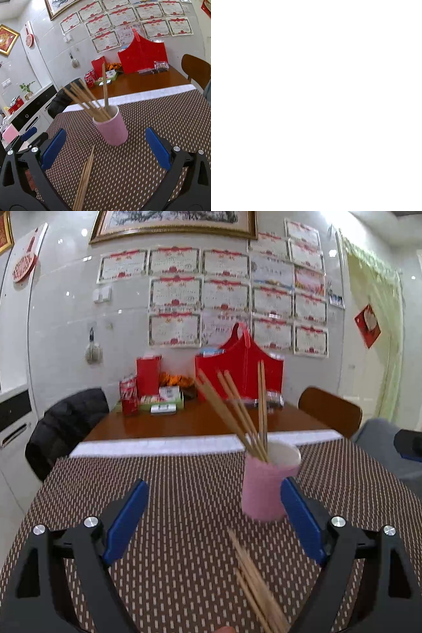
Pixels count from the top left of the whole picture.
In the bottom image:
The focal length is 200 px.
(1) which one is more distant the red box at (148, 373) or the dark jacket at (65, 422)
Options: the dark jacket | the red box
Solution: the red box
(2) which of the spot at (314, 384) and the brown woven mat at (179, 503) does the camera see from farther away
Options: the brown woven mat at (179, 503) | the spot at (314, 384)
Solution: the spot at (314, 384)
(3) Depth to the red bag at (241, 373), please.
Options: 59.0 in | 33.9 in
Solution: 33.9 in
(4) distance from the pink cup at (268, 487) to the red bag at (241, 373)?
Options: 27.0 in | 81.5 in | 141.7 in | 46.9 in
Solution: 27.0 in
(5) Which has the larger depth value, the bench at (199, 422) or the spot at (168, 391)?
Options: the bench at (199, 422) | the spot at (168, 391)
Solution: the spot at (168, 391)
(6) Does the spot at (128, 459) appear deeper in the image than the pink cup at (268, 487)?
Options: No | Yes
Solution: Yes
